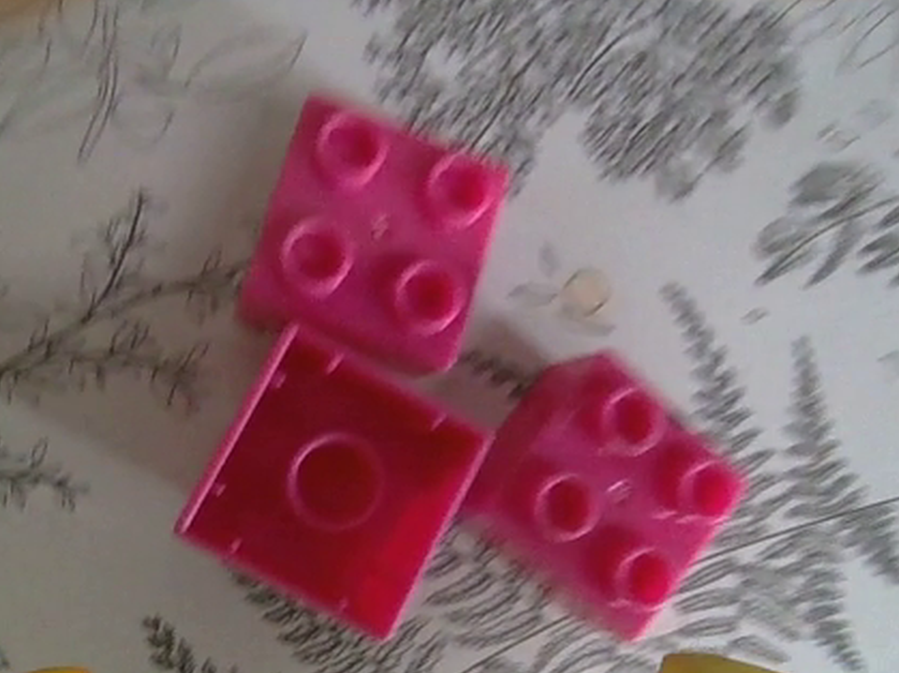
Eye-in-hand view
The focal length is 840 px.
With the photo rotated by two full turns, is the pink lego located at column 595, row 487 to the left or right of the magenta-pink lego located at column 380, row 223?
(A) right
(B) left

A

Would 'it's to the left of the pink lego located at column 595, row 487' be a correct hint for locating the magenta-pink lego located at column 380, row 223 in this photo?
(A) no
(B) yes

B

